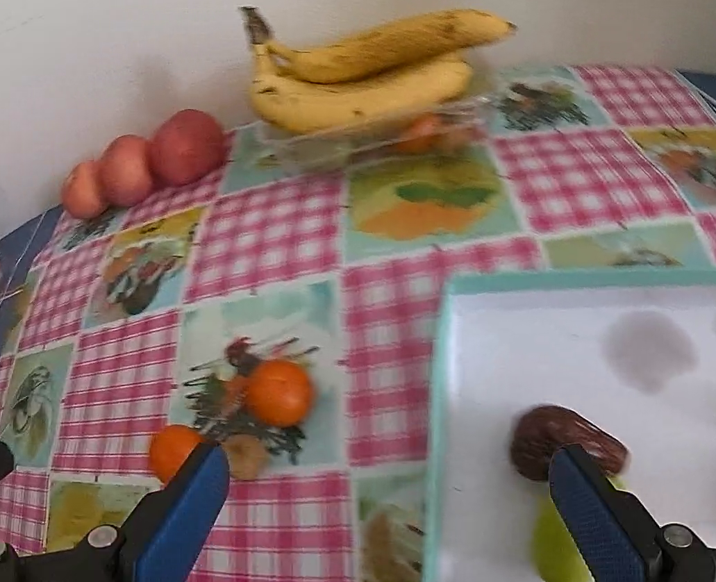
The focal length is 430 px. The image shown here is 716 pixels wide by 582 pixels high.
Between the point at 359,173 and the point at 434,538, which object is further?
the point at 359,173

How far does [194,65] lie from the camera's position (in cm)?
39.1

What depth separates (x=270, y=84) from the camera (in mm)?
289

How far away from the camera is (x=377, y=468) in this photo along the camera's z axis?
195mm

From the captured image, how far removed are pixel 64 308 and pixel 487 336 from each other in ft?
1.231

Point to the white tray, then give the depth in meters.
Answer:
[653,298], 0.194 meters

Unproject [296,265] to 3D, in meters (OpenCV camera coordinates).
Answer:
(-0.040, -0.017, 0.280)

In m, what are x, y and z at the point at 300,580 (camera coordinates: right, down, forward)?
(-0.030, 0.138, 0.170)

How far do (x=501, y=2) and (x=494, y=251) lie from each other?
28.6 cm

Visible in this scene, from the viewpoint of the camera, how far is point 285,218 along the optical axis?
31.5 centimetres

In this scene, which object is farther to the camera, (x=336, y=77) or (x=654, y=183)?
(x=336, y=77)

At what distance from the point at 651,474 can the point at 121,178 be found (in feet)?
1.614

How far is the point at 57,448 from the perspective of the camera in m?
0.256

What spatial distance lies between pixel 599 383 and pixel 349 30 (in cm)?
38.0

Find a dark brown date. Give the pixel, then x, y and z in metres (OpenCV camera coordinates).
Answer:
(562, 434), at (0.083, 0.057, 0.151)

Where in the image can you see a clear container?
(319,146)

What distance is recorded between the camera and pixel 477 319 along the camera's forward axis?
223 mm

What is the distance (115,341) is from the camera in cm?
29.7

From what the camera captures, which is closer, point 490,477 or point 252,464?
point 490,477

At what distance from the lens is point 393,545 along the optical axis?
17.0 centimetres
